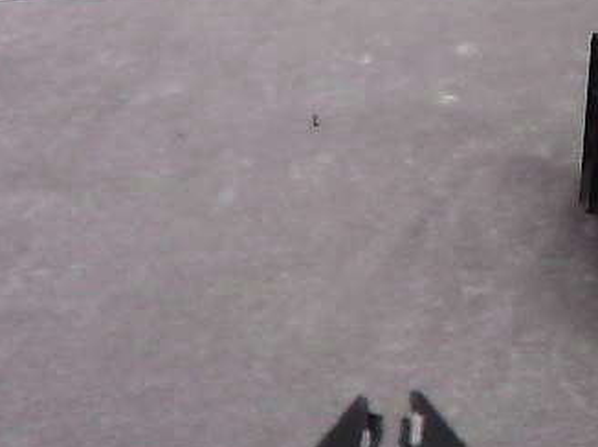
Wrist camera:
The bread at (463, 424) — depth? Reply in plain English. This photo doesn't show any bread.
Between the spot at pixel (413, 380) and the bare grey table at (147, 242), what's the distance? Reply in plain English. Somewhere around 6.1 in.
